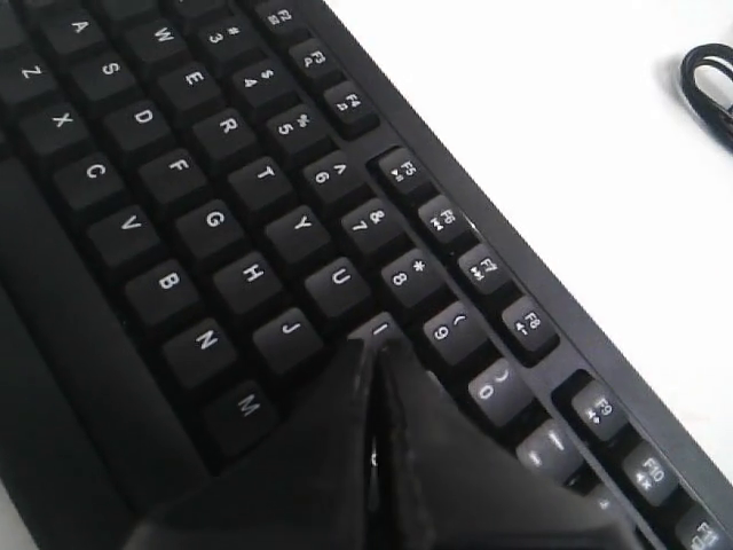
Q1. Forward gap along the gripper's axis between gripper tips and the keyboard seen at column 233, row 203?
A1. 5.3cm

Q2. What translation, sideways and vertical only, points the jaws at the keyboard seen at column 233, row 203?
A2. 3.8cm left, then 3.1cm up

